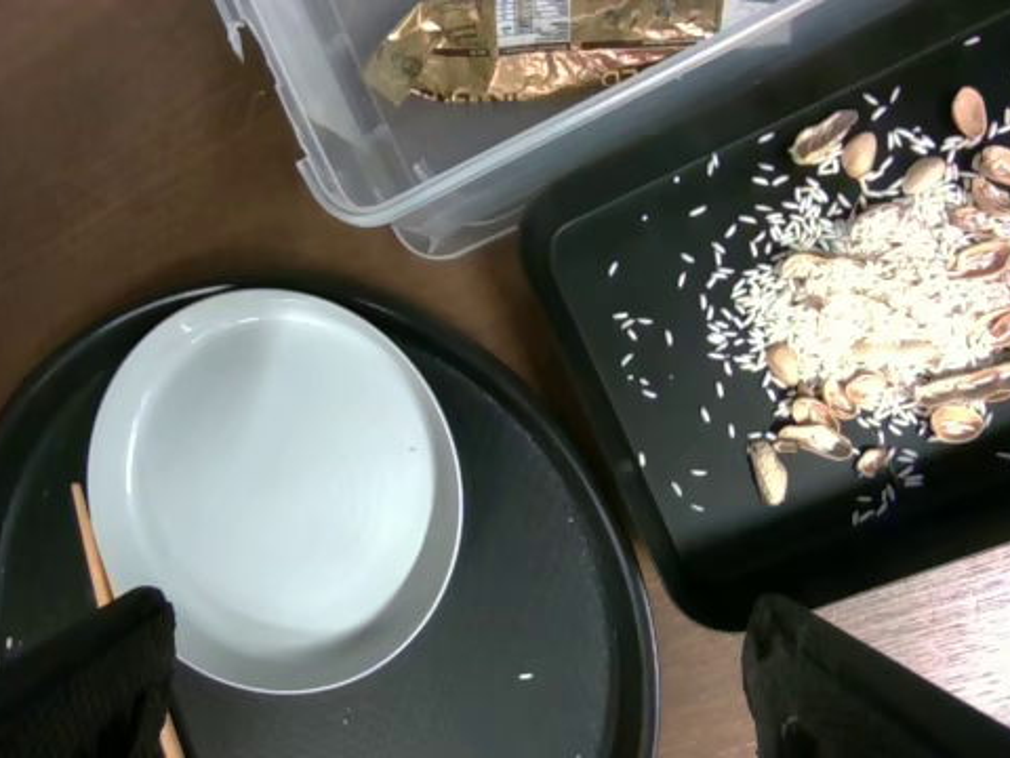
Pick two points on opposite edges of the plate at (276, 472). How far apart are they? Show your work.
True size ~ 19.1 cm
Edge pixels: (139, 343), (414, 636)
Size in the image = sqrt((414 - 139)**2 + (636 - 343)**2) = 402 px
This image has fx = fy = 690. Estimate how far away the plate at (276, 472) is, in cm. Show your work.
Depth = focal length * true size / size in the image = 690 * 19.1 / 402 = 32.8 cm
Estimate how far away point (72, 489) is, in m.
0.355
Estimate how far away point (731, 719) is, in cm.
29.5
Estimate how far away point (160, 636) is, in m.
0.092
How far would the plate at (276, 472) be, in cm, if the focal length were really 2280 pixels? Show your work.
Depth = focal length * true size / size in the image = 2280 * 19.1 / 402 = 108.3 cm
